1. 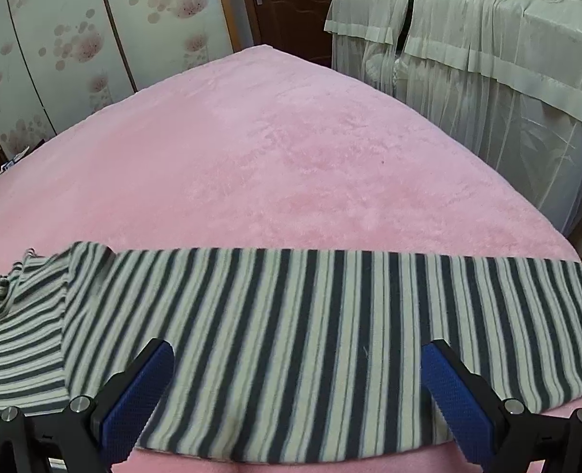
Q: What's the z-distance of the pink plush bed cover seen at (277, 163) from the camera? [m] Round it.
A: approximately 0.32 m
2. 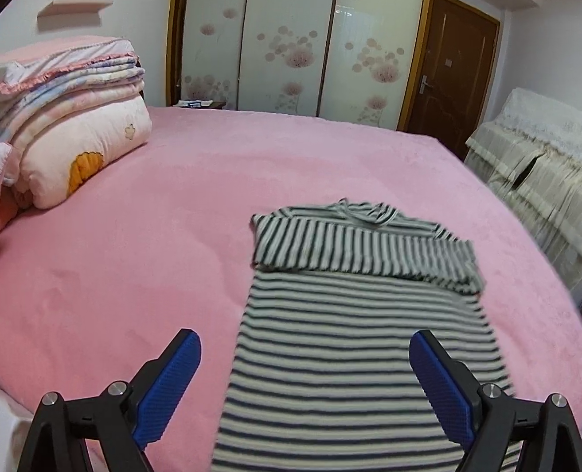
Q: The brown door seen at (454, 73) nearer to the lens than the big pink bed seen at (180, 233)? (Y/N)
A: N
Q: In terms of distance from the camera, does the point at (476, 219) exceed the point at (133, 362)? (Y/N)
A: Y
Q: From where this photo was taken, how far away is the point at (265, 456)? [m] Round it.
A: approximately 0.22 m
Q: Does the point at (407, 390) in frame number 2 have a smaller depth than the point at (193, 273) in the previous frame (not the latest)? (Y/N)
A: N
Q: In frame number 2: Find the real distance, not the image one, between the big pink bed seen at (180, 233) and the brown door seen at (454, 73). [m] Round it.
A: approximately 3.19 m
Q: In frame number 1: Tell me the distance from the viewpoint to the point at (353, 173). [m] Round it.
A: approximately 0.28 m
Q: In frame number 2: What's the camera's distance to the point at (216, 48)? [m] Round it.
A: approximately 1.92 m
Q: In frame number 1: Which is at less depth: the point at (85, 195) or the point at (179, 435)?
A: the point at (179, 435)
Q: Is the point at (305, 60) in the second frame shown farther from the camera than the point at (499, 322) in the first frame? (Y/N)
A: Y
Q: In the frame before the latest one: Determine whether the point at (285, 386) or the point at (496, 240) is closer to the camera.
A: the point at (285, 386)
